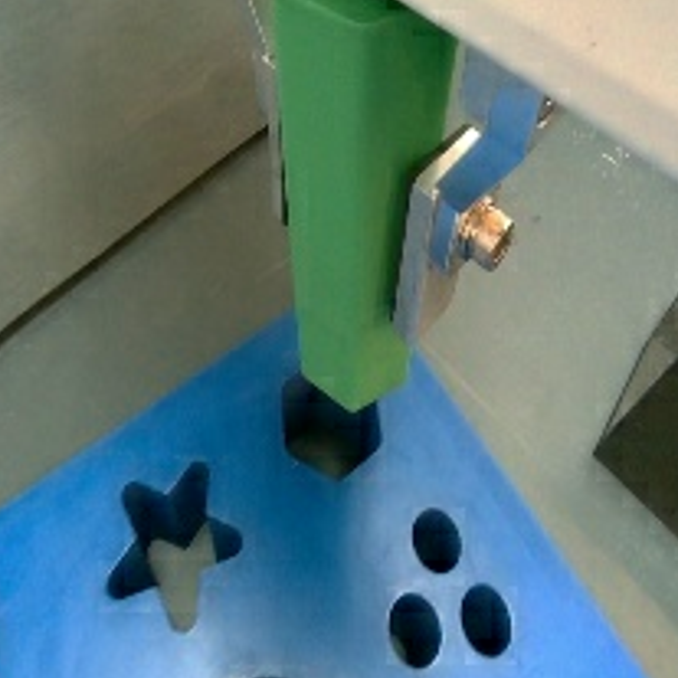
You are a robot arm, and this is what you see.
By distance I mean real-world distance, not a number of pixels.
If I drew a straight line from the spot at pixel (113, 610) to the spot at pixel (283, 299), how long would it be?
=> 0.157 m
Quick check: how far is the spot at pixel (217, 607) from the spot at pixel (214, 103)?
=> 0.233 m
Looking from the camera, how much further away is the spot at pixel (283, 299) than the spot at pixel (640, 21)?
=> 0.224 m
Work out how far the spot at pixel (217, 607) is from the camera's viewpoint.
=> 0.170 m
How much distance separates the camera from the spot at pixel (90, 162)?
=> 0.273 m
